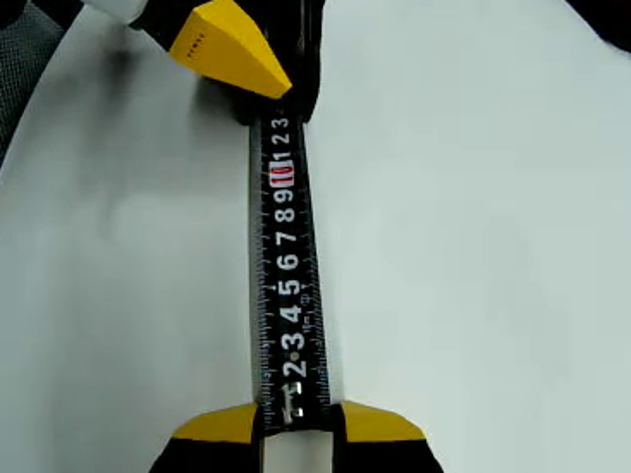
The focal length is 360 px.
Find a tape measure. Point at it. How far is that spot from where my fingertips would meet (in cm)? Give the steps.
Where the fingertips would meet: pixel (311, 389), depth ≈ 12.5 cm
Tape measure: pixel (293, 379), depth ≈ 10.9 cm
Forward = object depth - fingertip depth = 10.9 - 12.5 = -1.6 cm
Right of the fingertips ≈ -0.6 cm
Down from the fingertips ≈ -1.2 cm
Distance = √(forward² + right² + down²) = √((-1.6)² + (-0.6)² + (-1.2)²) = 2.1 cm
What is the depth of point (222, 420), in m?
0.087
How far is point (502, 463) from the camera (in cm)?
10.9
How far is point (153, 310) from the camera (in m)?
0.140
